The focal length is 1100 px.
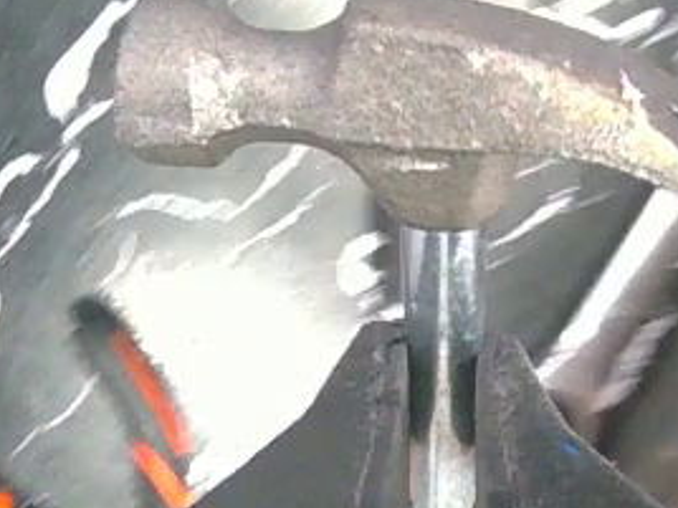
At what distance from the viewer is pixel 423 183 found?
118 millimetres

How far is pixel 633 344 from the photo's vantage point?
35.8cm

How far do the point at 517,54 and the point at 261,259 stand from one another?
0.228 metres

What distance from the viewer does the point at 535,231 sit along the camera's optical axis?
1.116 feet

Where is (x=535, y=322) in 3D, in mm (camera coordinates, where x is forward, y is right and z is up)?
(349, 64, -22)

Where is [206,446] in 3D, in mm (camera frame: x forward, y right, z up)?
(343, -39, -59)

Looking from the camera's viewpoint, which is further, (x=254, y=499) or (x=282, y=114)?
(x=282, y=114)

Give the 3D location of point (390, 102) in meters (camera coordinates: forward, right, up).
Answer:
(0.110, 0.006, 0.015)

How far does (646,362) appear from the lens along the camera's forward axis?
1.183 ft

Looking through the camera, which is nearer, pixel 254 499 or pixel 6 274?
pixel 254 499

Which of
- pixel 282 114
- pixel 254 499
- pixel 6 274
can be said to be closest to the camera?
pixel 254 499

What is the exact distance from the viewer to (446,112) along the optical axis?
0.361ft

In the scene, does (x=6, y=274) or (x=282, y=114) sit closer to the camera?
(x=282, y=114)

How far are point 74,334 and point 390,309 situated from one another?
0.305 ft

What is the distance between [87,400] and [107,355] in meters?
0.015

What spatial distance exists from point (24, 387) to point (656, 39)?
0.707ft

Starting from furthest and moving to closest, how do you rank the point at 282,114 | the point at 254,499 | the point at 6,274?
the point at 6,274 → the point at 282,114 → the point at 254,499

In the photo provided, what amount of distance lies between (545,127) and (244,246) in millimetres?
221

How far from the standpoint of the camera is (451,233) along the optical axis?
125 millimetres

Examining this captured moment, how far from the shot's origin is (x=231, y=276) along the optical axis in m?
0.328

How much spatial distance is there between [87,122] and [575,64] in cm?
22.3

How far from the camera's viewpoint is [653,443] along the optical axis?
1.218ft

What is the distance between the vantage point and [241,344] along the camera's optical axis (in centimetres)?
33.5
